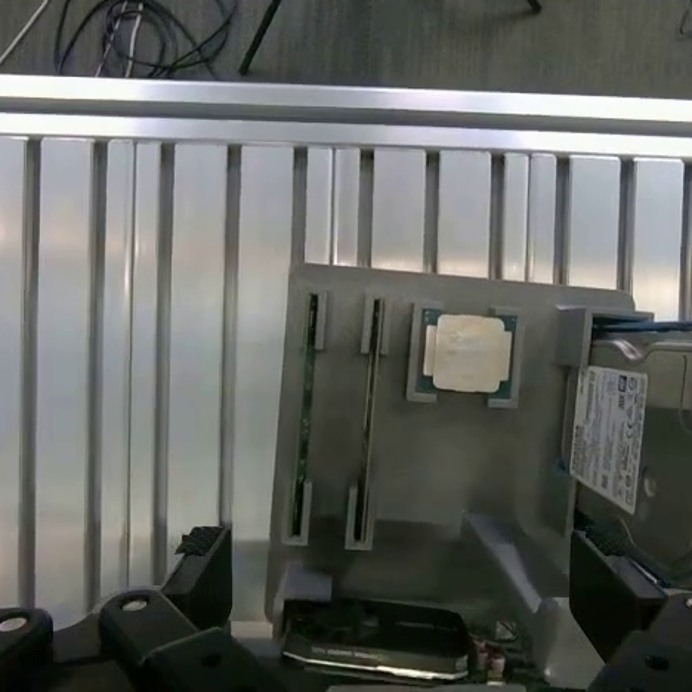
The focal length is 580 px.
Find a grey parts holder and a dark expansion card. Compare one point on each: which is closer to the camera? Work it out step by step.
Grey parts holder: at (466, 469), depth ~ 34.7 cm
Dark expansion card: at (374, 639), depth ~ 28.4 cm
Compare the depths: 28.4 < 34.7
Answer: dark expansion card
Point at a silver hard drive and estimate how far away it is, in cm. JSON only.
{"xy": [649, 441], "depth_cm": 24.5}
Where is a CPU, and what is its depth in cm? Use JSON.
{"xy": [466, 352], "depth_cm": 33.1}
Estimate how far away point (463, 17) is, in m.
1.194
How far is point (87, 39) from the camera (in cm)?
119.5
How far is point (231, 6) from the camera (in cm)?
119.5
